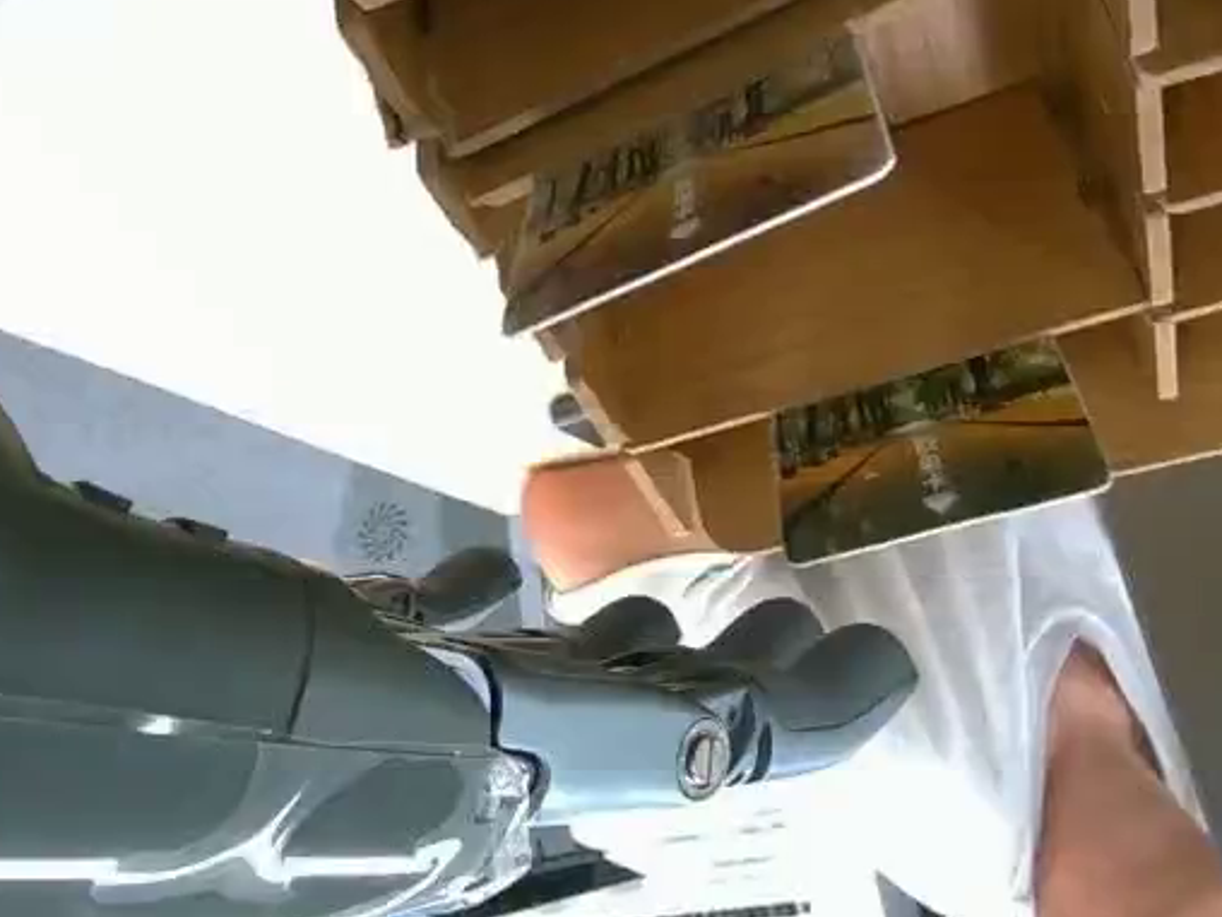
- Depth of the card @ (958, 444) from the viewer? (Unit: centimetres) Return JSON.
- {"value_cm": 18}
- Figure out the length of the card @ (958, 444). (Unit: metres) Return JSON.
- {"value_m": 0.05}
